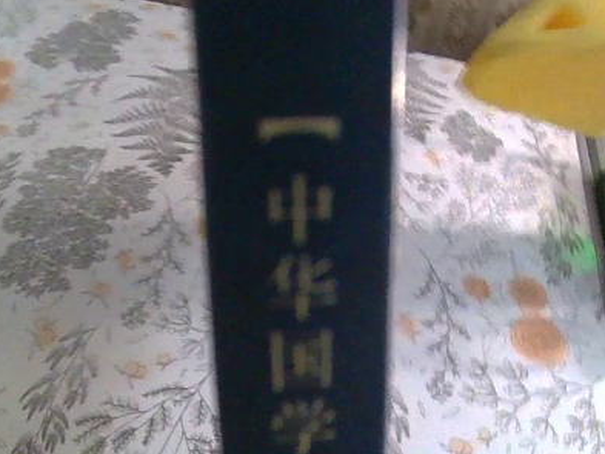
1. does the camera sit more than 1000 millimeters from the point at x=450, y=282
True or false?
False.
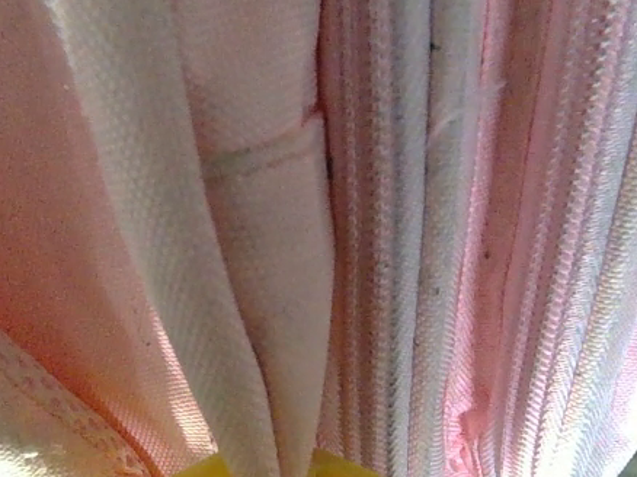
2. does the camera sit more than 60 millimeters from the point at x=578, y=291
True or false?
True.
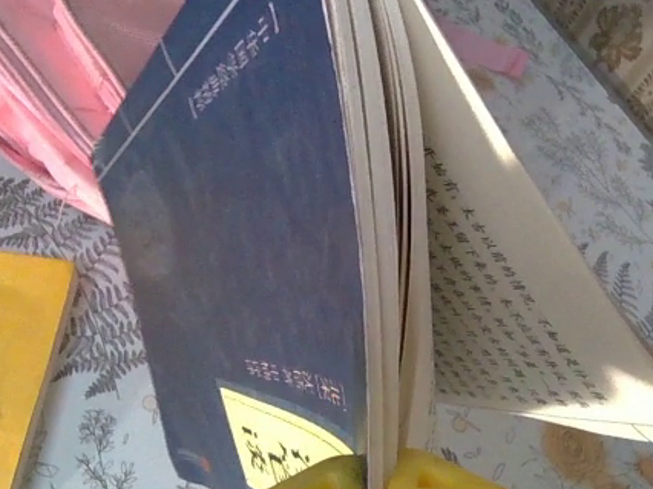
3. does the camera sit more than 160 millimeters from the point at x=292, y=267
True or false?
False.
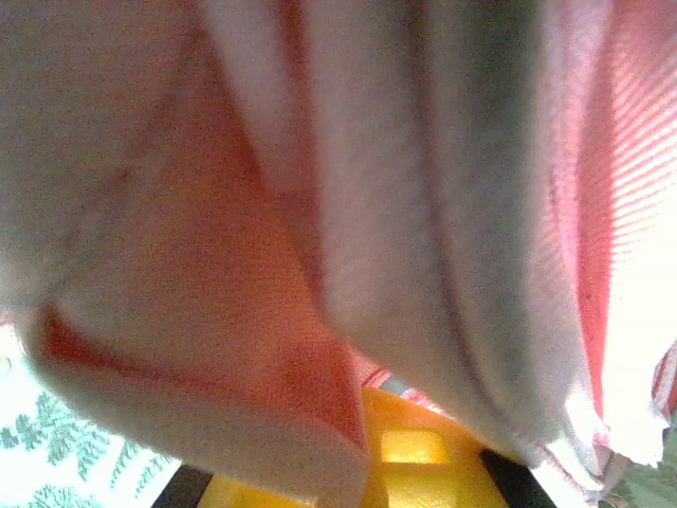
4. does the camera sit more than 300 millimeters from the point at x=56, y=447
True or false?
False.
